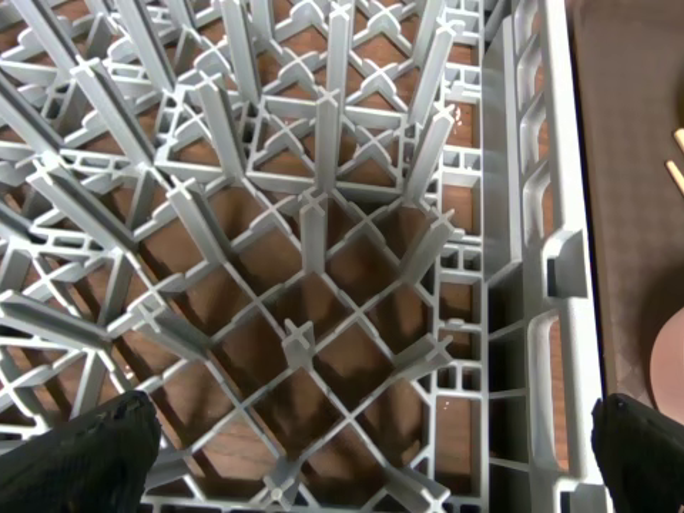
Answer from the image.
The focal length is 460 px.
Q1. How far away does the spot at pixel (636,53) sit from the point where this was shot? (in millimetres) Answer in JSON.
A1. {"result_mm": 345}

Q2. How far away does the spot at pixel (436,475) sit from the point where this was shot? (in millimetres) Answer in JSON.
A2. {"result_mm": 241}

Q3. How far away does the spot at pixel (311,261) sit from the point where this was shot? (in millimetres) Answer in JSON.
A3. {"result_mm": 245}

Q4. How far away does the spot at pixel (329,215) sit from the point where this was shot? (in millimetres) Answer in JSON.
A4. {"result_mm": 282}

Q5. How far away does the spot at pixel (369,426) sit from the point where this was shot? (in millimetres) Answer in JSON.
A5. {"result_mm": 248}

Q6. How far away does the spot at pixel (438,419) sit from the point where this was shot? (in millimetres) Answer in JSON.
A6. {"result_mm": 249}

Q7. Report the point-to-point distance between the spot at pixel (436,475) and the spot at pixel (573,231). (in millimetres) Answer in JSON.
A7. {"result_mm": 145}

